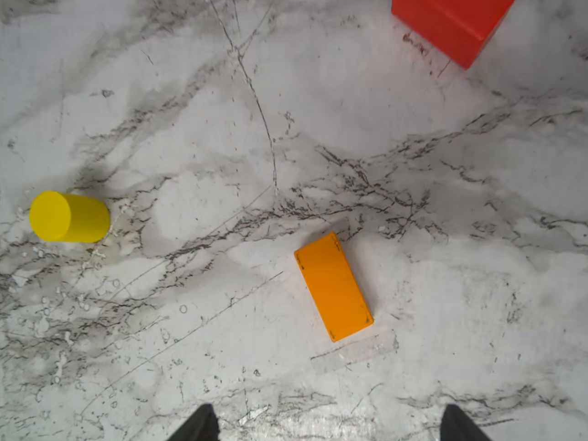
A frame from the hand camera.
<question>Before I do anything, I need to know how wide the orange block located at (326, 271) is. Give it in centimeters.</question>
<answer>2.8 cm</answer>
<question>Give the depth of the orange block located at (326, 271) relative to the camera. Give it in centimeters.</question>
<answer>18.6 cm</answer>
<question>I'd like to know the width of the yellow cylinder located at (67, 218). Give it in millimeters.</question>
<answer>28 mm</answer>
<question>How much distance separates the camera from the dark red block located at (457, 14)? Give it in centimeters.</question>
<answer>16.3 cm</answer>
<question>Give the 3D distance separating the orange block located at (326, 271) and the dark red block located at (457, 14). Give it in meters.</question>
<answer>0.150 m</answer>
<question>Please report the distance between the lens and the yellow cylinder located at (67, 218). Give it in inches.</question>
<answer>7.5 in</answer>
